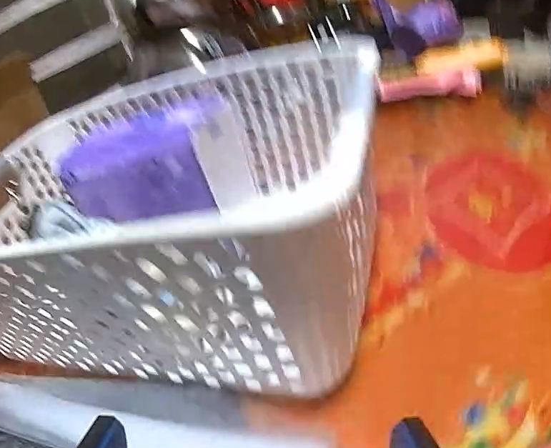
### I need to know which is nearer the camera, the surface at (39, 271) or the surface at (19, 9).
The surface at (39, 271) is closer.

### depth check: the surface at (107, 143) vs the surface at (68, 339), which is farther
Probably the surface at (107, 143).

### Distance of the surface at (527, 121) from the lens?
404 mm or so.

